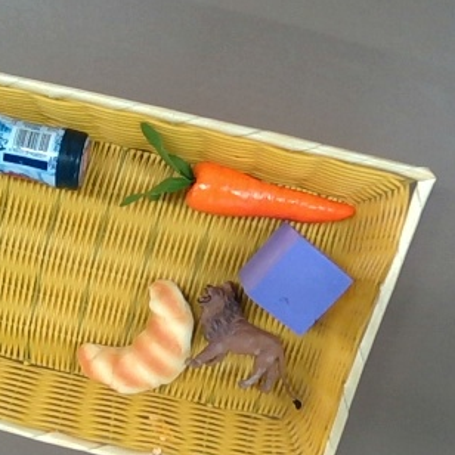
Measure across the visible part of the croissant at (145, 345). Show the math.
Actual size ≈ 10.4 cm
Edge pixels: (103, 383), (190, 307)
Size in the image = √((190 - 103)² + (383 - 307)²) = 116 px
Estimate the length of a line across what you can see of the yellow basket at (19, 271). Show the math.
Actual size ≈ 28.7 cm
Edge pixels: (102, 454), (179, 114)
Size in the image = √((179 - 102)² + (454 - 114)²) = 349 px
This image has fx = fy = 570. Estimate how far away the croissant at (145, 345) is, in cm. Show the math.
Distance = focal length × actual size / size in the image = 570 × 10.4 / 116 = 51.1 cm
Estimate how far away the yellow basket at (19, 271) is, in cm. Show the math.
Distance = focal length × actual size / size in the image = 570 × 28.7 / 349 = 46.9 cm
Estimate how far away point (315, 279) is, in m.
0.45
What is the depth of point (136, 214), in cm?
49.8
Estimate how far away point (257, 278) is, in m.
0.46
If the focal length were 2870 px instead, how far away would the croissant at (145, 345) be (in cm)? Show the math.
Distance = focal length × actual size / size in the image = 2870 × 10.4 / 116 = 257.3 cm
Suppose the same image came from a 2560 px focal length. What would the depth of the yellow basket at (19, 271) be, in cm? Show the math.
Distance = focal length × actual size / size in the image = 2560 × 28.7 / 349 = 210.5 cm
